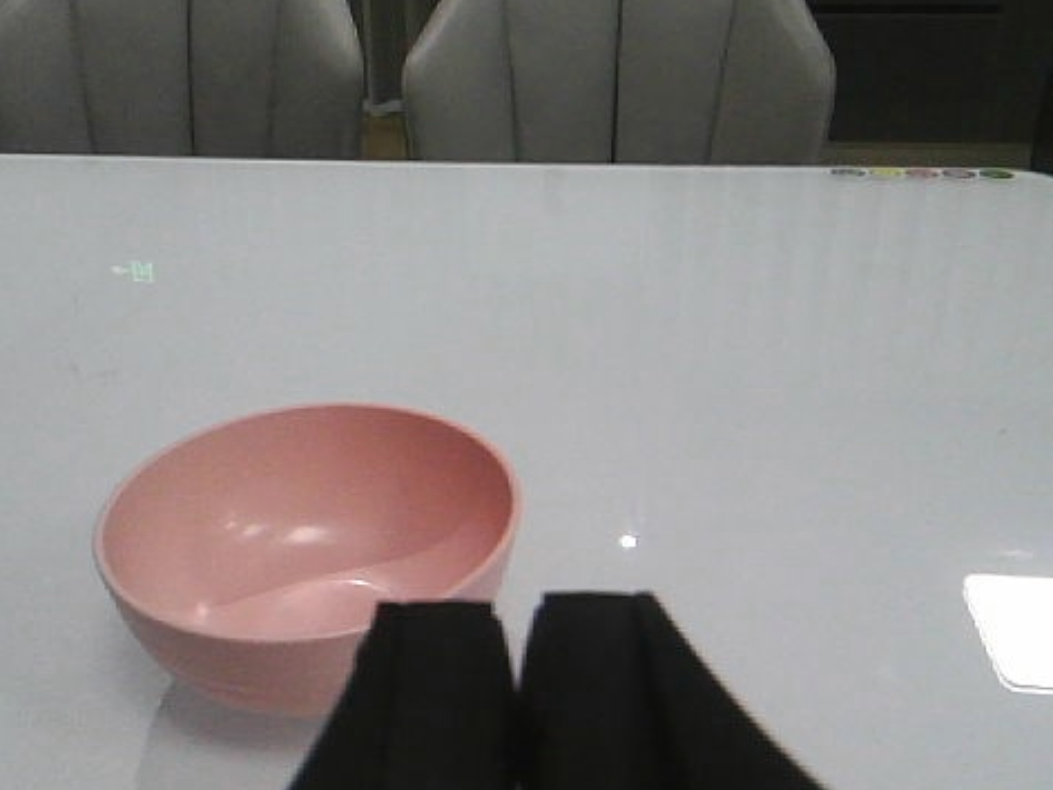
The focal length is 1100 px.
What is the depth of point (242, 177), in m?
0.881
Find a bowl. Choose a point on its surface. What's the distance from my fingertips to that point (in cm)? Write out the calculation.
Where the fingertips would meet: pixel (519, 682), depth ≈ 11.7 cm
Bowl: pixel (253, 550), depth ≈ 39.6 cm
Forward = object depth − fingertip depth = 39.6 − 11.7 = 27.9 cm
Right of the fingertips ≈ -8.9 cm
Down from the fingertips ≈ 2.9 cm
Straight-line distance = √(forward² + right² + down²) = √(27.9² + (-8.9)² + 2.9²) = 29.4 cm
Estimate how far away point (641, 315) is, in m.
0.628
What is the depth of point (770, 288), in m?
0.660
